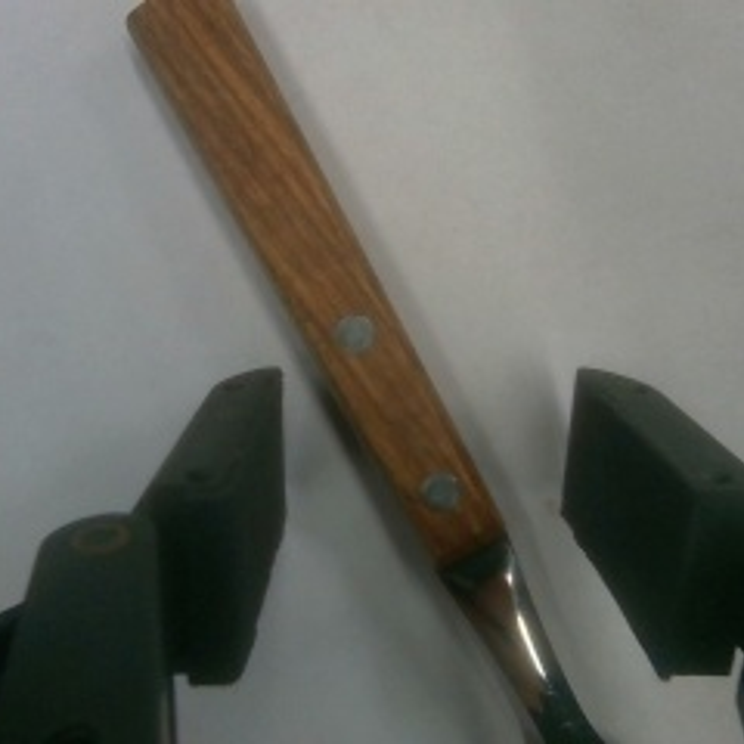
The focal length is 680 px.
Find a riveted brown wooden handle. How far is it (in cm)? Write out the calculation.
Position in the image: (190, 32)
Edge pixels: (281, 293), (360, 249)
Apparent span = √((360 − 281)² + (293 − 249)²) = 90 px
Actual span ≈ 1.4 cm
Distance = focal length × actual span / apparent span = 680 × 1.4 / 90 = 10.6 cm
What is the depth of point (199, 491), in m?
0.066
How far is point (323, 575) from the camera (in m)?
0.116
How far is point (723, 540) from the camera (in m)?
0.066
